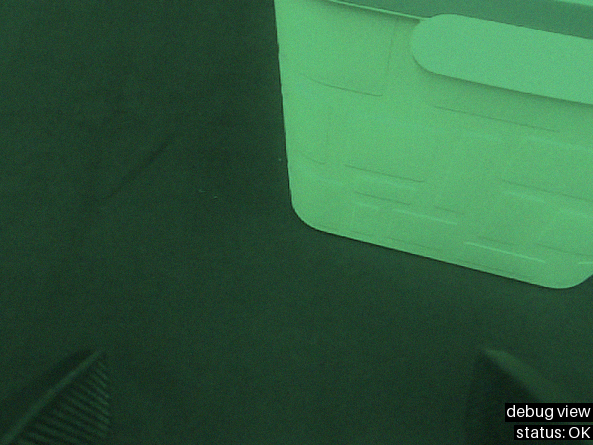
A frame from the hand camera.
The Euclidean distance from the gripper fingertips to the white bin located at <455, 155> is 201mm.
